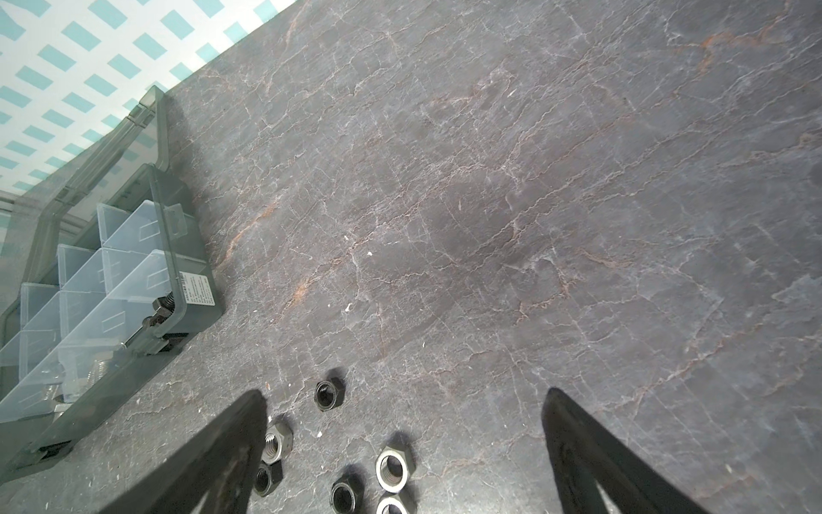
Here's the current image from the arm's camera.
Horizontally speaking, is the white label at (198, 295) between the black nut at (329, 391) and the left edge of the image?
Answer: yes
Reading the photo row by row from the bottom, which of the black nut at (329, 391) or the white label at (198, 295) would you reach first?
Answer: the black nut
If the camera were pointing due north, would the silver nut at (395, 463) be west or east of the white label at (198, 295)?
Answer: east
